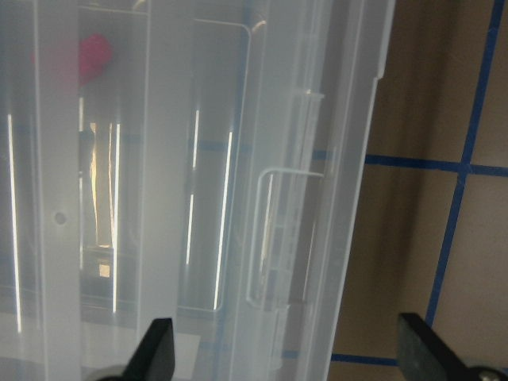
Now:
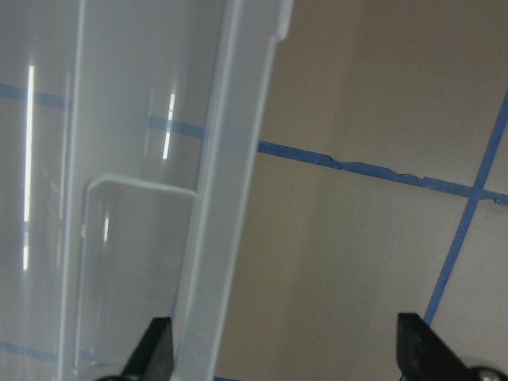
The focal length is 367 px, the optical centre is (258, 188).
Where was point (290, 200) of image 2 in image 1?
out of view
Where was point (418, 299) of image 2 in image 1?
out of view
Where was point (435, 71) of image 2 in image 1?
out of view
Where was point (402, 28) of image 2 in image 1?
out of view
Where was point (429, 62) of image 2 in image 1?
out of view
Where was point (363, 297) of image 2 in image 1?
out of view
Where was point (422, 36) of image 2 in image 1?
out of view
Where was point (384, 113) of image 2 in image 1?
out of view
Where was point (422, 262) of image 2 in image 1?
out of view
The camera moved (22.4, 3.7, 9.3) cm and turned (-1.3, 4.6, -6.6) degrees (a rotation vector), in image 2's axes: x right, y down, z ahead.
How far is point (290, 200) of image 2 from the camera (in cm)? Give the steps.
Same point in image 1: out of view, so can't triangulate
Estimated depth ≈ 31.9 cm
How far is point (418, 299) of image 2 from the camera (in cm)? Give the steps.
Same point in image 1: out of view, so can't triangulate
Estimated depth ≈ 34.8 cm
